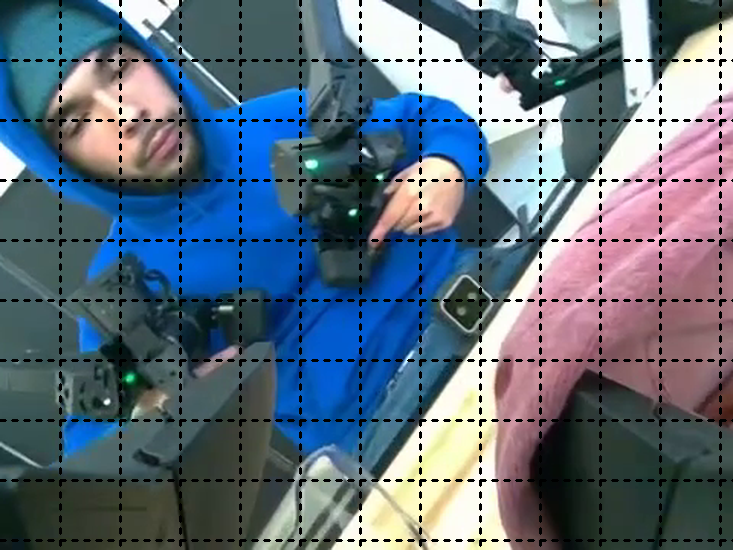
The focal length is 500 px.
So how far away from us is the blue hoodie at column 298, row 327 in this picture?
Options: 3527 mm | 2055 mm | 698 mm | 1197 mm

698 mm

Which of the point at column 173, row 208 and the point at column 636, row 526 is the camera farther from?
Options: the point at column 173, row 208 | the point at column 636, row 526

the point at column 173, row 208

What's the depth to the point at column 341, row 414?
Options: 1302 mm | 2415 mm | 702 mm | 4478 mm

702 mm

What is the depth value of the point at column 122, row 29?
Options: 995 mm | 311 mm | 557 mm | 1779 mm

557 mm

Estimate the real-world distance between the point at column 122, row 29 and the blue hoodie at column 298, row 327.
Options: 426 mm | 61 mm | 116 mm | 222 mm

426 mm

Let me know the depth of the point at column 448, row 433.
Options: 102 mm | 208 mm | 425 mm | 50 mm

425 mm

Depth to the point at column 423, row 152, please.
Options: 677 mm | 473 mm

677 mm

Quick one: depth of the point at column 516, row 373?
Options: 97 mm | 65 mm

97 mm

